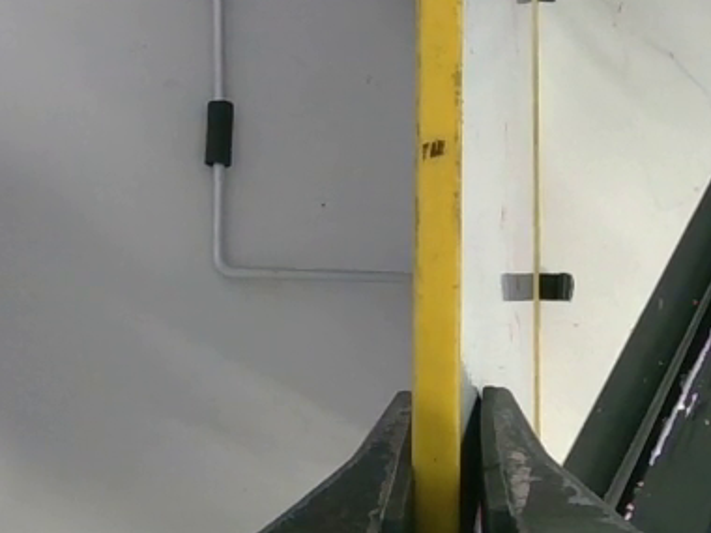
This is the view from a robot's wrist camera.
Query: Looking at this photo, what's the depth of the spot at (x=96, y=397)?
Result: I'd estimate 0.314 meters.
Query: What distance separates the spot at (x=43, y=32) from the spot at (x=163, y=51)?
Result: About 0.044 meters apart.
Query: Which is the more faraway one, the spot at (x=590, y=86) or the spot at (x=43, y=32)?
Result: It would be the spot at (x=590, y=86).
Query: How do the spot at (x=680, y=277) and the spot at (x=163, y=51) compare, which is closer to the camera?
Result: the spot at (x=163, y=51)
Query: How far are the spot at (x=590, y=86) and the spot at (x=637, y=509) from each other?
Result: Just about 0.227 meters.
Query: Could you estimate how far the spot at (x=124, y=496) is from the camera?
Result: The depth is 0.313 meters.
